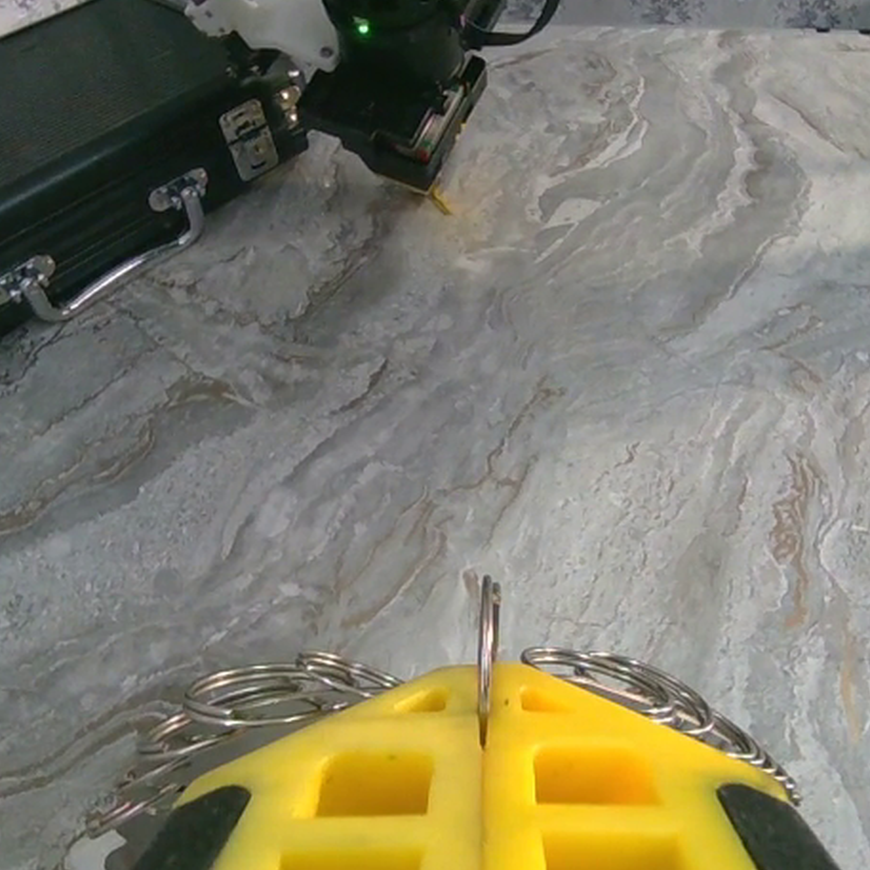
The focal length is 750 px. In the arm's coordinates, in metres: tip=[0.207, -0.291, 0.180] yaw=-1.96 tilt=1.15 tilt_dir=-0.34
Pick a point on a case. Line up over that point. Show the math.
Case: pixel (21, 143)
Where the gripper would land: below the picture
Gap right in the picture ≈ -0.249 m
Gap up in the picture ≈ 0.329 m
Picture right, in the arm's axes = (cos(yaw), sin(yaw)) = (cos(-1.96), sin(-1.96)) = (-0.379, -0.925)
Picture up, in the arm's axes = (-sin(yaw), cos(yaw)) = (0.925, -0.379)
Move = gap right × picture right + gap up × picture up = -0.249 × (-0.379, -0.925) + 0.329 × (0.925, -0.379) = (0.399, 0.106) m
Target = tip + move = (0.207, -0.291) + (0.399, 0.106) = (0.606, -0.185) m
Length of the move = √(0.399² + 0.106²) = 0.413 m
Lined up already (within 0.02 m)? 0.413 ≥ 0.02, so no
